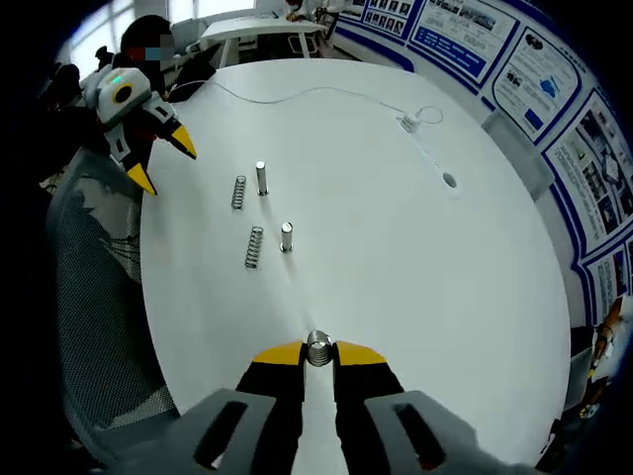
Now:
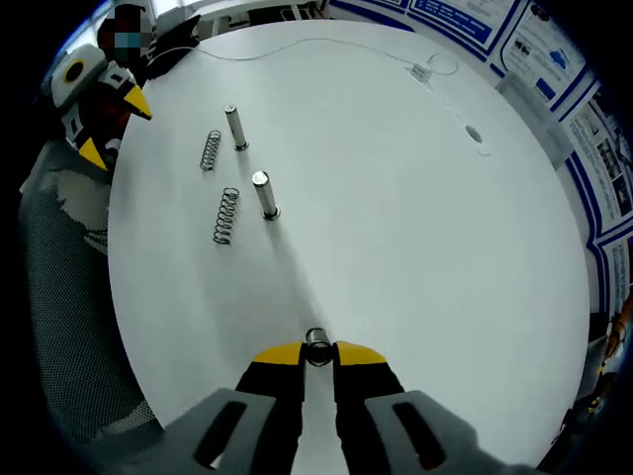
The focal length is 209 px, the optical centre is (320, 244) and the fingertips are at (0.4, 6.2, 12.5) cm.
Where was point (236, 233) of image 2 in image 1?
[261, 260]
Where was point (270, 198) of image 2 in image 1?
[289, 238]
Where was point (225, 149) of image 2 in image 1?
[249, 192]
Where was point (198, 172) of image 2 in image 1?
[229, 209]
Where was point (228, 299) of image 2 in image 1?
[254, 308]
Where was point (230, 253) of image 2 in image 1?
[257, 276]
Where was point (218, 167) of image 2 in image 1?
[244, 207]
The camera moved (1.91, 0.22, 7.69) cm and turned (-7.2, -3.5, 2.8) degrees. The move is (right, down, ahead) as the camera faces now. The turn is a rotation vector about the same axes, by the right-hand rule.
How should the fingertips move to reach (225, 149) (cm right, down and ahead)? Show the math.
In image 1: (249, 192)
Lens distortion: too large to triangulate
Depth ≈ 20.4 cm
Right of the camera ≈ -10.9 cm
Down from the camera ≈ -10.8 cm
Offset = (right, down, depth) - fingertips = (-10.9, -10.8, 20.4) - (0.4, 6.2, 12.5) = (-11.3, -17.0, 7.9) cm
Would the fingertips close on that exact spot? no
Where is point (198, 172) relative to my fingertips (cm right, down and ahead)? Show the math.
In image 1: (229, 209)
Lens distortion: too large to triangulate
Depth ≈ 19.4 cm
Right of the camera ≈ -13.6 cm
Down from the camera ≈ -8.0 cm
Offset = (right, down, depth) - fingertips = (-13.6, -8.0, 19.4) - (0.4, 6.2, 12.5) = (-14.0, -14.2, 6.9) cm
Would the fingertips close on that exact spot? no
